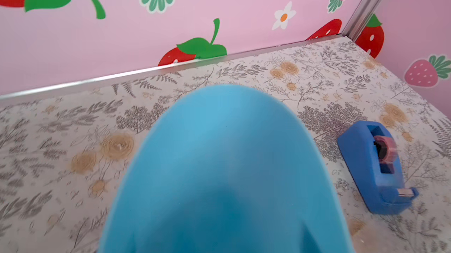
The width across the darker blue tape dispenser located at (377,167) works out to 6.5 cm.
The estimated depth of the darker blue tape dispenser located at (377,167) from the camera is 30.6 cm.
